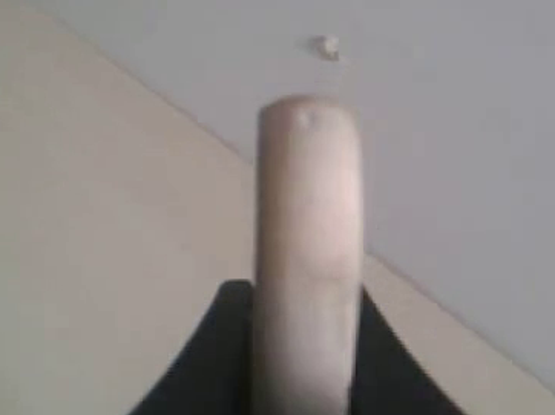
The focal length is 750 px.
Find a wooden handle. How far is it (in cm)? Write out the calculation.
Location: (308, 167)
Edge pixels: (255, 309), (358, 312)
Size in the image = √((358 − 255)² + (312 − 309)²) = 103 px
Physical size ≈ 1.2 cm
Depth = focal length × physical size ÷ size in the image = 750 × 1.2 ÷ 103 = 8.7 cm
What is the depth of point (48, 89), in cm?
57.6
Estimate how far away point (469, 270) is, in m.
0.503
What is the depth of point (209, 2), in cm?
55.1
